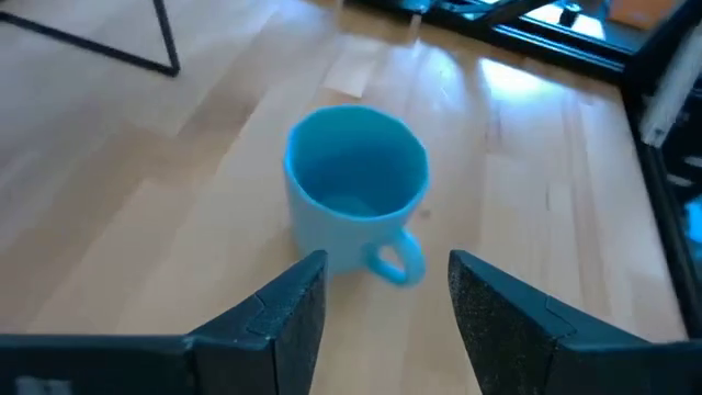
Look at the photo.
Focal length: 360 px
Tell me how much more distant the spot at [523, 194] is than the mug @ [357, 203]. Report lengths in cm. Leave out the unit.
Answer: 4.8
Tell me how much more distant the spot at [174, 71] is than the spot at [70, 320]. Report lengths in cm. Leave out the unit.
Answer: 13.0
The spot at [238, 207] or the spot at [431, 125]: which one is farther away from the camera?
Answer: spot at [431, 125]
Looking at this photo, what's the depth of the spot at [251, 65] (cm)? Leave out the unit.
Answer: 38.2
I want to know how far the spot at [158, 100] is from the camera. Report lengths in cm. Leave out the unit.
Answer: 33.3
